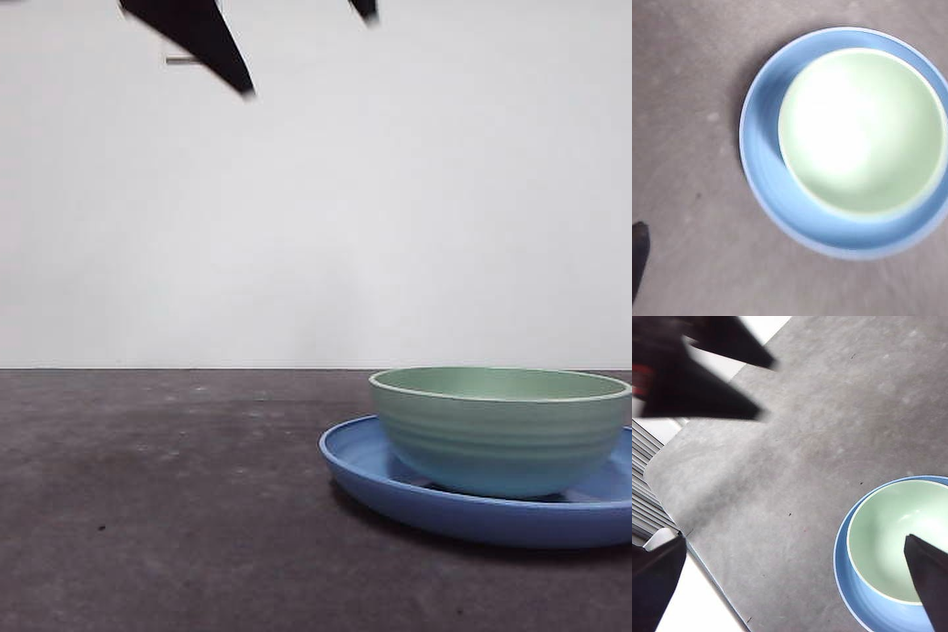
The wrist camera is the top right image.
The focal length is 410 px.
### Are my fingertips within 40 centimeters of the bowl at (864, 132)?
Yes

